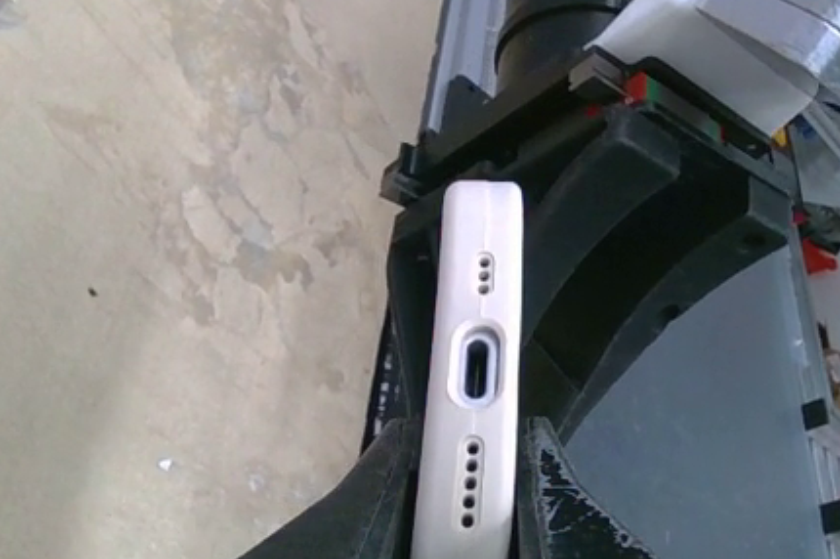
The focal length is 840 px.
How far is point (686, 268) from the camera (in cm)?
22.9
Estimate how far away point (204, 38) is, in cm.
48.5
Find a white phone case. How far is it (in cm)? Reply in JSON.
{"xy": [467, 454], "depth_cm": 10.1}
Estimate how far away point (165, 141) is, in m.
0.434
